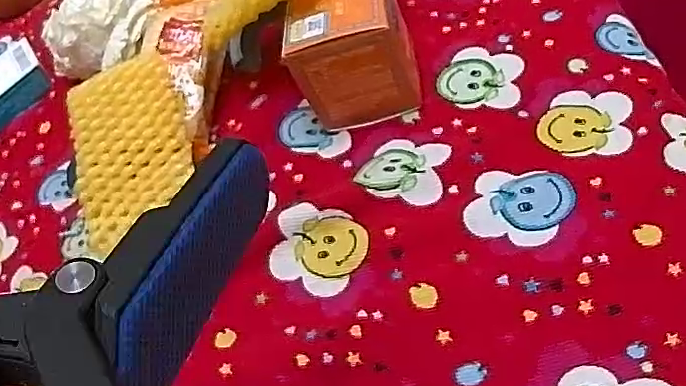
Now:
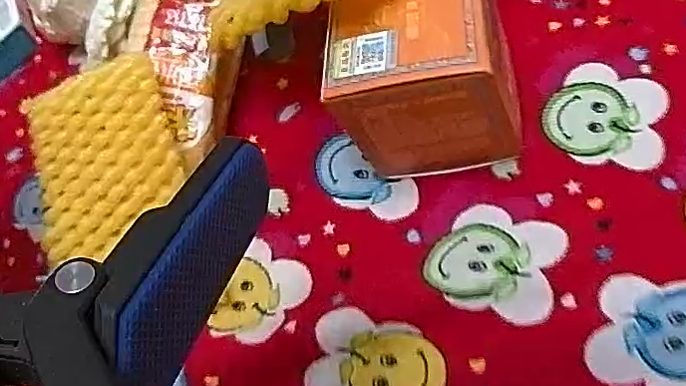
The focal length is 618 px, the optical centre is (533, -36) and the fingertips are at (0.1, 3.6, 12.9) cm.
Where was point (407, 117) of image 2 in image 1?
[338, 71]
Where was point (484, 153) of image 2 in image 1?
[393, 103]
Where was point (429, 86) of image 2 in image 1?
[349, 41]
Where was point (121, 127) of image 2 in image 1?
[139, 99]
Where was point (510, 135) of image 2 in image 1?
[410, 89]
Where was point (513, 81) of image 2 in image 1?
[412, 58]
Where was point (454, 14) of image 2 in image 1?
out of view
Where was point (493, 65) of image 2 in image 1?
[390, 27]
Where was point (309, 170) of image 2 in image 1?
[274, 134]
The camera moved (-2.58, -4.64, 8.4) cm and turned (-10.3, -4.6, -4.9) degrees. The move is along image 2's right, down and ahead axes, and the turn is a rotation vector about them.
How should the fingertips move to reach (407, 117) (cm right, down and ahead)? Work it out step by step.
In image 1: (338, 71)
Lens distortion: small
Without the rotation = (338, 71) rotated by (10.3, 4.6, 4.9) degrees = (390, -56)
Disparity in y = -56 - 117 = -173 px
Pixels from centre = -56 - (-36) = -20 px
Depth = (focal length * move down - pixels from centre * move ahead) / disparity = (618 * (-4.64) - (-20) * 8.4) / (-173) = (-2867.52 - (-168)) / (-173) = -2699.52 / (-173) = 15.6 cm
Right of the camera ≈ -3.3 cm
Down from the camera ≈ 4.0 cm
Offset = (right, down, depth) - fingertips = (-3.3, 4.0, 15.6) - (0.1, 3.6, 12.9) = (-3.4, 0.4, 2.7) cm
Between the fingers? no
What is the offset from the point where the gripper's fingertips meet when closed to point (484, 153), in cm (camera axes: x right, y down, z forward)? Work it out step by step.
In image 1: (393, 103)
Lens distortion: small
Without the rotation = (393, 103) rotated by (10.3, 4.6, 4.9) degrees = (441, -21)
Disparity in y = -21 - 153 = -174 px
Pixels from centre = -21 - (-36) = 15 px
Depth = (focal length * move down - pixels from centre * move ahead) / disparity = (618 * (-4.64) - 15 * 8.4) / (-174) = (-2867.52 - 126) / (-174) = -2993.52 / (-174) = 17.2 cm
Right of the camera = (x - centre x) * depth / focal length = (484 - 533) * 17.2 / 618 = -1.4 cm
Down from the camera = (y - centre y) * depth / focal length = (153 - (-36)) * 17.2 / 618 = 5.3 cm
Offset = (right, down, depth) - fingertips = (-1.4, 5.3, 17.2) - (0.1, 3.6, 12.9) = (-1.5, 1.7, 4.3) cm
Between the fingers? no
